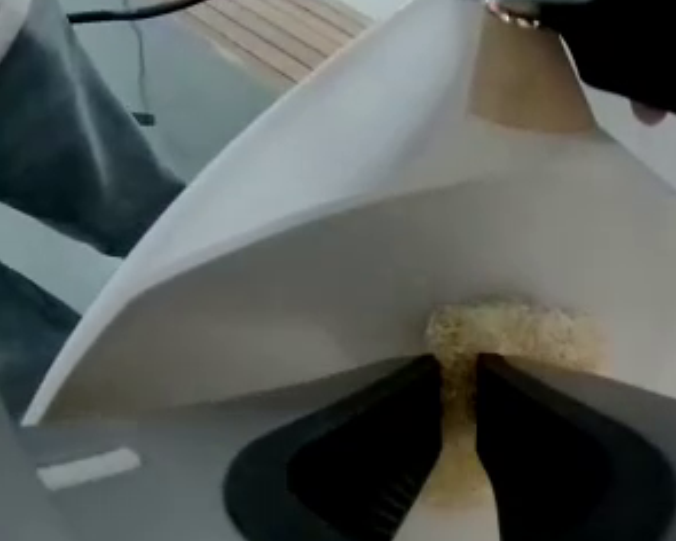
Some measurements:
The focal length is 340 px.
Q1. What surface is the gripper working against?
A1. It is working against a smooth, white, curved surface.

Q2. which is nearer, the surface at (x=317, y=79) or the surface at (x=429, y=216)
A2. the surface at (x=429, y=216)

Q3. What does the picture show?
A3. A gripper's two black fingers hold a yellowish, rough-textured object against a large, smooth white curved surface, with someone's dark-clothed legs at the left.

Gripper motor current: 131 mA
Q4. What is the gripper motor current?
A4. 131 mA

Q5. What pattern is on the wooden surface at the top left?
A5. Striped

